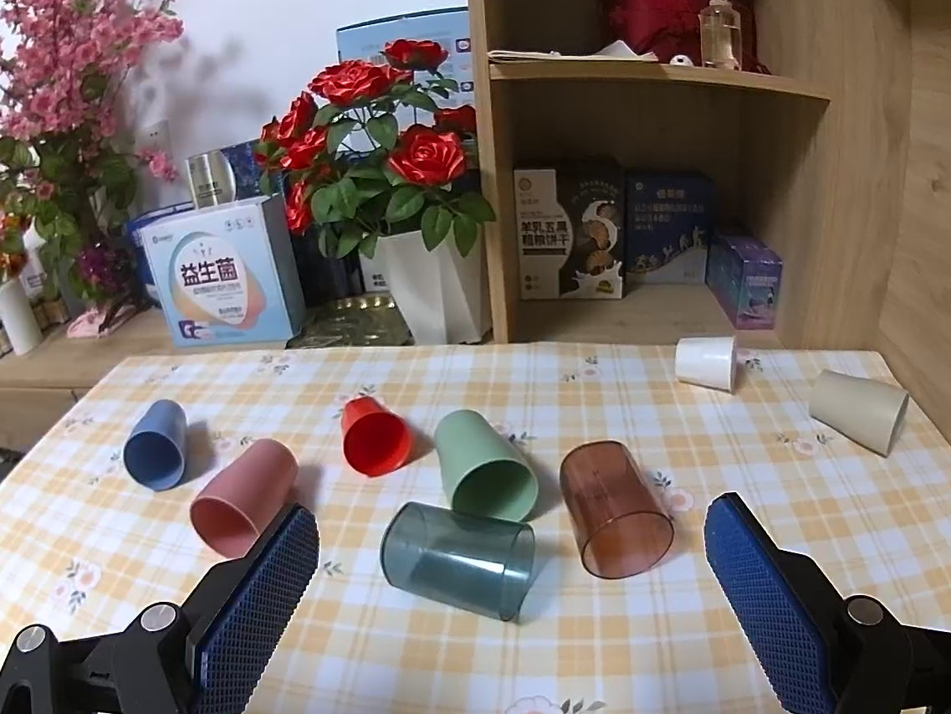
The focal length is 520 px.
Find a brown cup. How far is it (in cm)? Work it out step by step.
Pixel: (624, 534)
Edge pixels: (573, 520), (653, 497)
Span in the image = √((653 − 573)² + (520 − 497)²) = 83 px
Physical span ≈ 5.9 cm
Depth = focal length × physical span / span in the image = 520 × 5.9 / 83 = 37.0 cm
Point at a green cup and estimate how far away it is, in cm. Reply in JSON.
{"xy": [475, 455], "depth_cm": 39.0}
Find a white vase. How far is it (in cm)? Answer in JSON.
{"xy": [438, 289], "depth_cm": 66.0}
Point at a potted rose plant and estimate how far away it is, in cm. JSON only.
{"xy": [387, 191], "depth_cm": 55.4}
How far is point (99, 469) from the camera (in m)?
0.48
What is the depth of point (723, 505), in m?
0.10
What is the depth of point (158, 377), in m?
0.67
